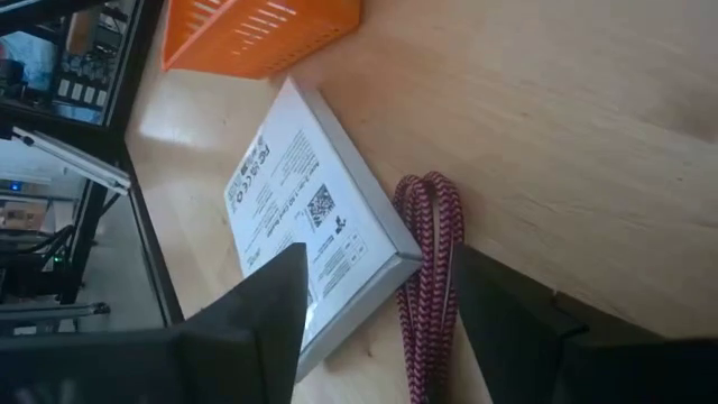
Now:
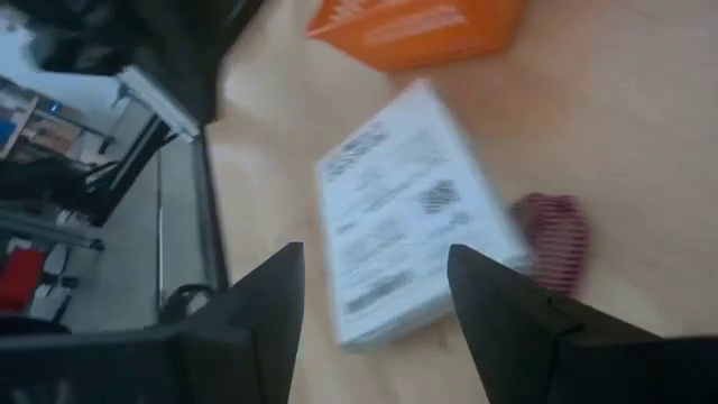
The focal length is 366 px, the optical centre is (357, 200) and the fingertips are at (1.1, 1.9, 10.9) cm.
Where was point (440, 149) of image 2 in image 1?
[313, 153]
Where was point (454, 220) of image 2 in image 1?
[338, 228]
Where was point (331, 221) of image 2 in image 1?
[242, 253]
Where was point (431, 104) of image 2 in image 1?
[301, 105]
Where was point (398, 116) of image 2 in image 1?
[275, 125]
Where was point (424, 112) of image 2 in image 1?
[296, 115]
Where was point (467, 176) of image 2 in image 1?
[339, 177]
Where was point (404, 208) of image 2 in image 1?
[295, 225]
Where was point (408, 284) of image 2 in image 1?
[314, 304]
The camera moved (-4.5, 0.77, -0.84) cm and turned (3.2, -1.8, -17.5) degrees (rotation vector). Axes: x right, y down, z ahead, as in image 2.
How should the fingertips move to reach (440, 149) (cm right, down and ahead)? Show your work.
Match in image 1: (313, 153)
Lens distortion: small
With the camera's turn undone = (313, 153) rotated by (-3.2, 1.8, 17.5) degrees = (338, 164)
Shift in x = 338 - 440 = -102 px
Pixels from centre = 338 - 357 = -19 px
Depth = (focal length * move right - pixels from centre * move ahead) / shift = (366 * (-4.5) - (-19) * (-0.84)) / (-102) = (-1647 - 15.96) / (-102) = -1662.96 / (-102) = 16.3 cm
Right of the camera = (x - centre x) * depth / focal length = (440 - 357) * 16.3 / 366 = 3.7 cm
Down from the camera = (y - centre y) * depth / focal length = (149 - 200) * 16.3 / 366 = -2.3 cm
From the fingertips = (right, down, depth) - fingertips = (3.7, -2.3, 16.3) - (1.1, 1.9, 10.9) = (2.6, -4.2, 5.4) cm
Between the fingers? no
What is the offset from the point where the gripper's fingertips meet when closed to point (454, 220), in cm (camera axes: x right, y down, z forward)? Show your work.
Match in image 1: (338, 228)
Lens distortion: small
With the camera's turn undone = (338, 228) rotated by (-3.2, 1.8, 17.5) degrees = (339, 243)
Shift in x = 339 - 454 = -115 px
Pixels from centre = 339 - 357 = -18 px
Depth = (focal length * move right - pixels from centre * move ahead) / shift = (366 * (-4.5) - (-18) * (-0.84)) / (-115) = (-1647 - 15.12) / (-115) = -1662.12 / (-115) = 14.5 cm
Right of the camera = (x - centre x) * depth / focal length = (454 - 357) * 14.5 / 366 = 3.8 cm
Down from the camera = (y - centre y) * depth / focal length = (220 - 200) * 14.5 / 366 = 0.8 cm
From the fingertips = (right, down, depth) - fingertips = (3.8, 0.8, 14.5) - (1.1, 1.9, 10.9) = (2.7, -1.1, 3.6) cm
Between the fingers? no
